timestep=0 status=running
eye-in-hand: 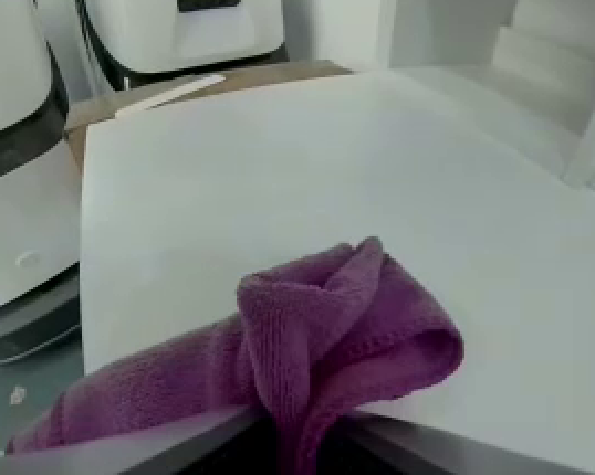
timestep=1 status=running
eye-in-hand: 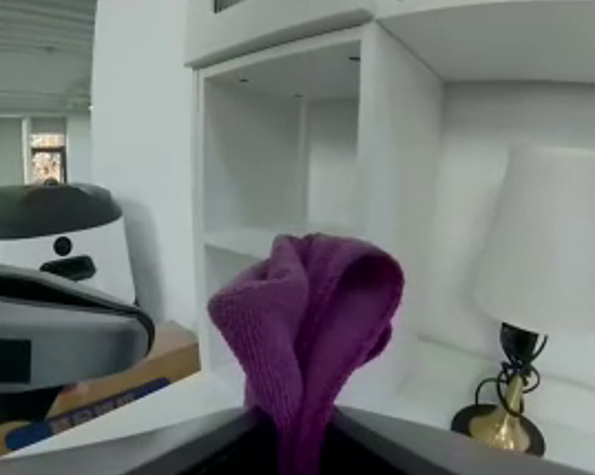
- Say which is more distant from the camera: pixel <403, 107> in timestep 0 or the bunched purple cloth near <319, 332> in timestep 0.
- Pixel <403, 107> in timestep 0.
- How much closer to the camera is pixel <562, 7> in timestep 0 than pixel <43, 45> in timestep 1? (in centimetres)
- 237.8 cm.
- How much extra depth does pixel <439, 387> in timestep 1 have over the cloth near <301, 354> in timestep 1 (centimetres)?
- 40.3 cm.
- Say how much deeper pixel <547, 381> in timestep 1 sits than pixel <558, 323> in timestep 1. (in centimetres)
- 15.0 cm.
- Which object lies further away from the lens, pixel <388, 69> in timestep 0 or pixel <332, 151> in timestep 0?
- Pixel <388, 69> in timestep 0.
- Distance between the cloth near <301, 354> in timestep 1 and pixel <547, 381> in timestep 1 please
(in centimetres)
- 51.6 cm.
